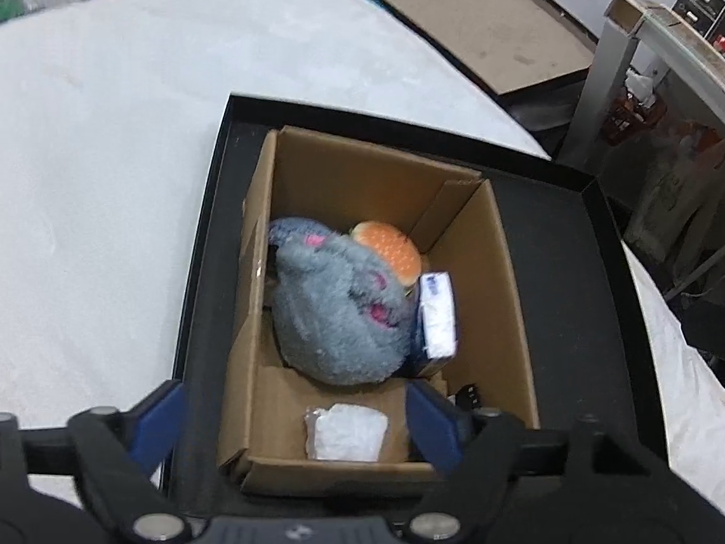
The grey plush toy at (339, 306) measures 8 cm across.
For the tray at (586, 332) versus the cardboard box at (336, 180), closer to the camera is the cardboard box.
